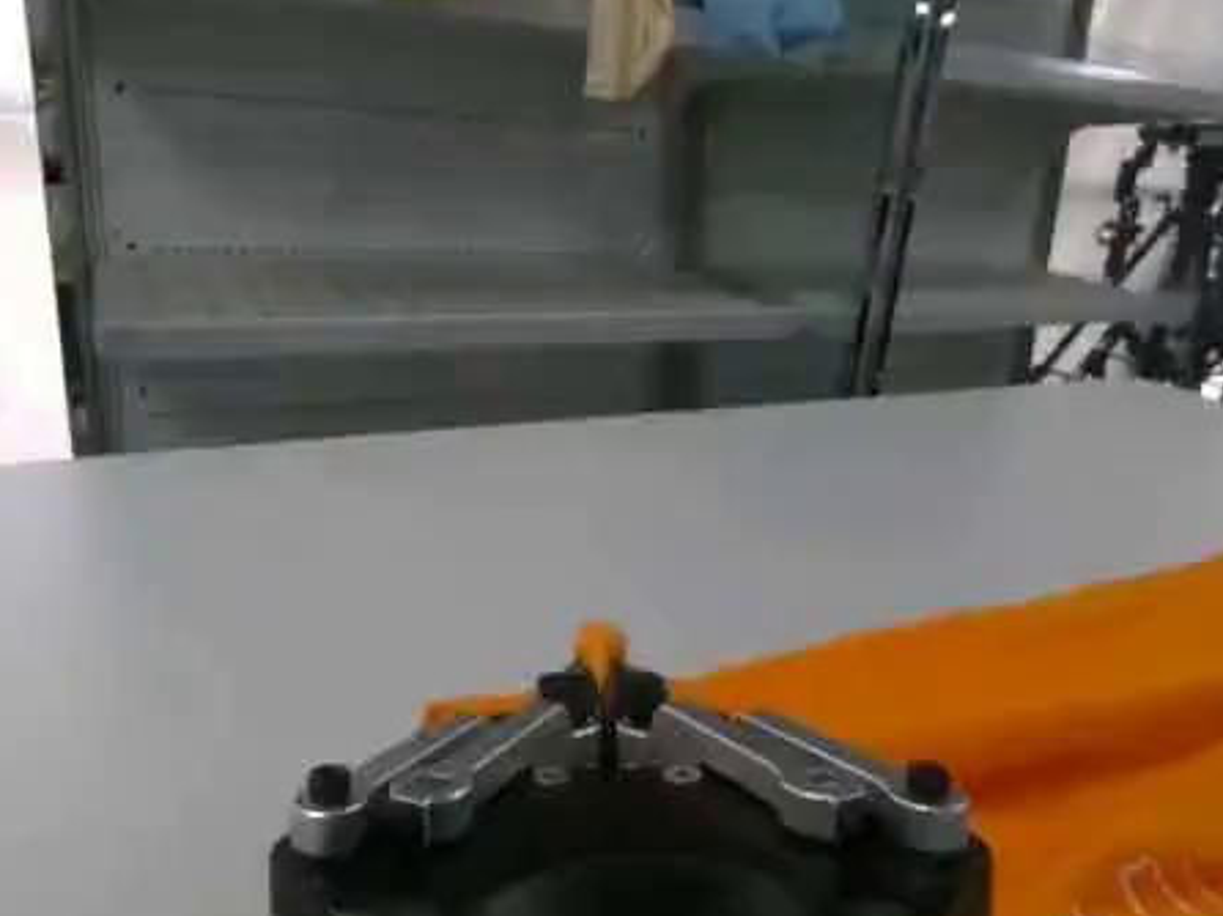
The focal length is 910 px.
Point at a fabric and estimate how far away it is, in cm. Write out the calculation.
Pixel: (632, 34)
Endpoints: (590, 22), (675, 26)
Size in pixels = √((675 - 590)² + (26 - 22)²) = 85 px
True size ≈ 9.9 cm
Distance from the camera = focal length · true size / size in pixels = 910 · 9.9 / 85 = 106.0 cm
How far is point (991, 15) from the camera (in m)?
1.600
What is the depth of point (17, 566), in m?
0.325
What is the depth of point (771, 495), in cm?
45.2
